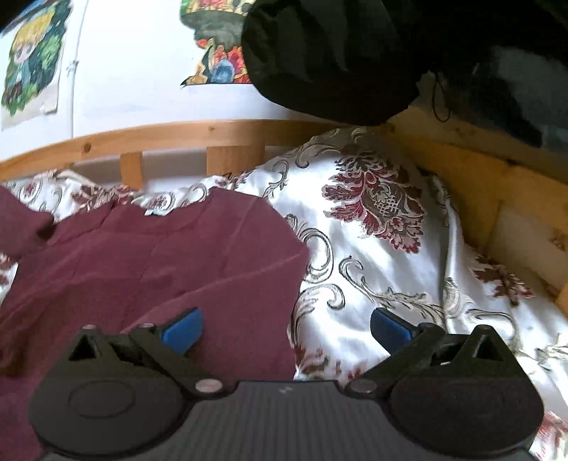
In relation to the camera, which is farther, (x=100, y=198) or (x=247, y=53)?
(x=100, y=198)

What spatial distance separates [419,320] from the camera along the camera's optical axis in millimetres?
218

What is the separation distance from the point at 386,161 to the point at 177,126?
0.388 metres

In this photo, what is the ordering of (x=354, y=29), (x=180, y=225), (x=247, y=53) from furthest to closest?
1. (x=180, y=225)
2. (x=247, y=53)
3. (x=354, y=29)

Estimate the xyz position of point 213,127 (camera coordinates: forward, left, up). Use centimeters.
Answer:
(46.3, 14.4, 23.2)

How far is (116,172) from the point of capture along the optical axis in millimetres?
462

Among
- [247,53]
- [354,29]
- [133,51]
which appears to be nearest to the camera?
[354,29]

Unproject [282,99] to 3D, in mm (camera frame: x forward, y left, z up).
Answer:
(300, 7, 189)

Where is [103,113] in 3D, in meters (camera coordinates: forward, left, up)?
(0.440, 0.426, 0.309)

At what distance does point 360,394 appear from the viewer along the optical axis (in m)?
0.053

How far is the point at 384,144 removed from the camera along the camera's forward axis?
0.390 metres

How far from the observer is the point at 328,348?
0.673 ft

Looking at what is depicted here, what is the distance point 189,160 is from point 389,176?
38.4cm

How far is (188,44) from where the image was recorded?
42.3cm

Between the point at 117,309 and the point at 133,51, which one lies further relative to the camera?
the point at 133,51

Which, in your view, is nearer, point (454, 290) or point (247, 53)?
point (454, 290)

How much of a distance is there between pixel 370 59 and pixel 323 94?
73 millimetres

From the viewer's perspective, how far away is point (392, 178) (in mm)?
347

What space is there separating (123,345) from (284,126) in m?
0.503

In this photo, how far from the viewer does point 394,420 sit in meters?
0.042

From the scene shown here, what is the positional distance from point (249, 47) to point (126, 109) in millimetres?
369

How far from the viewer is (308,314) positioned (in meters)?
0.237

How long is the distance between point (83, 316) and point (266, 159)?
1.402 feet
